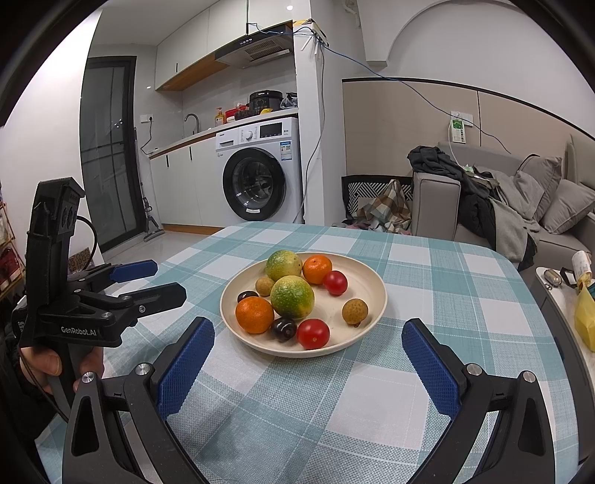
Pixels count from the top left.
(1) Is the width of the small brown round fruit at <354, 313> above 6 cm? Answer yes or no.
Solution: no
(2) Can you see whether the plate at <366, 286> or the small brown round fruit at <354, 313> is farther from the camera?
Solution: the plate
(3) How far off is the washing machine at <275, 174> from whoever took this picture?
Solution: 48.3 in
